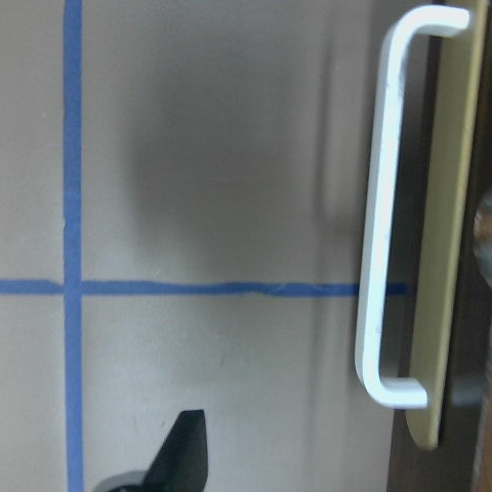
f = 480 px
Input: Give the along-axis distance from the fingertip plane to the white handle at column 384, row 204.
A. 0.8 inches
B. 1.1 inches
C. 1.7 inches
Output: C. 1.7 inches
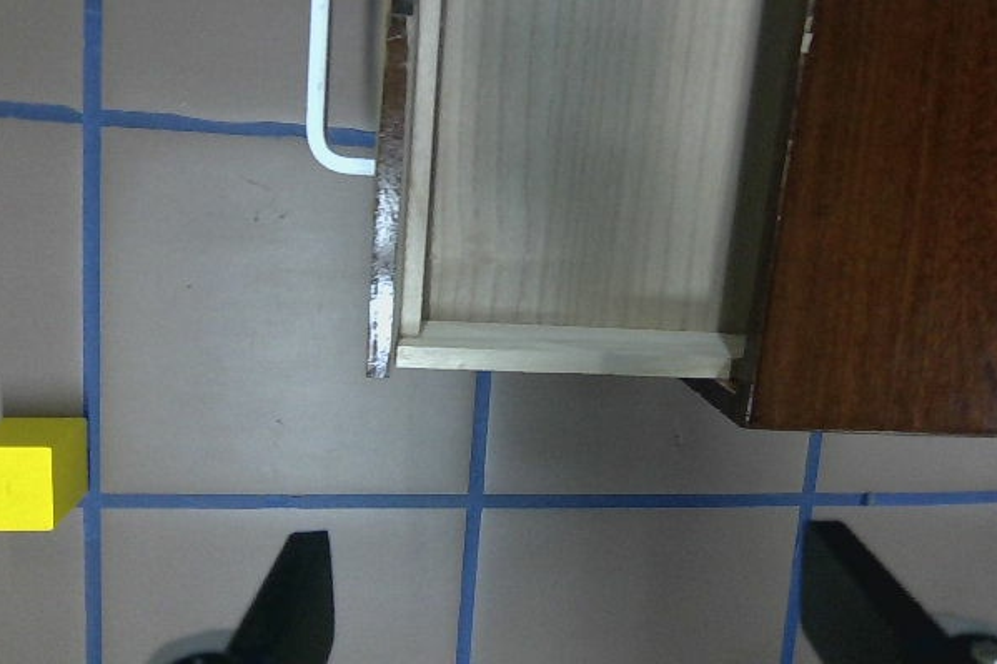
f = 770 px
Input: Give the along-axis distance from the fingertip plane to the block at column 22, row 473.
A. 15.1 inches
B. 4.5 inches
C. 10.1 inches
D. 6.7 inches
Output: C. 10.1 inches
